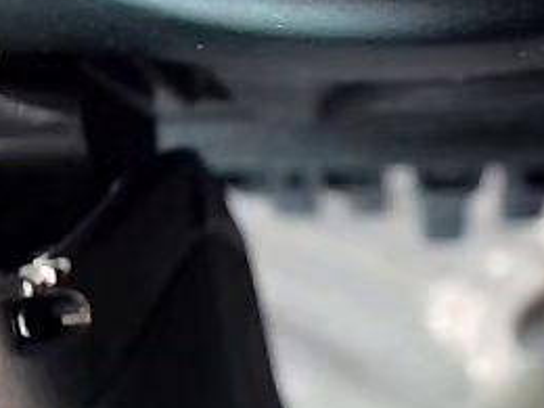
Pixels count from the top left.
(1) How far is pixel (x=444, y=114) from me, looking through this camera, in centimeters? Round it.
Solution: 7 cm.
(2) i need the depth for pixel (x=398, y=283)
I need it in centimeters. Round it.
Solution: 62 cm.
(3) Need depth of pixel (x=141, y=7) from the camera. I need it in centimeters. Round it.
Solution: 6 cm.
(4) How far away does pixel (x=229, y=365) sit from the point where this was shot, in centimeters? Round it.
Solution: 7 cm.
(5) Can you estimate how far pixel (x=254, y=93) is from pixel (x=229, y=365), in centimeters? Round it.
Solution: 3 cm.
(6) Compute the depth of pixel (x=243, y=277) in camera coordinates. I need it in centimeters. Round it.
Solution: 8 cm.
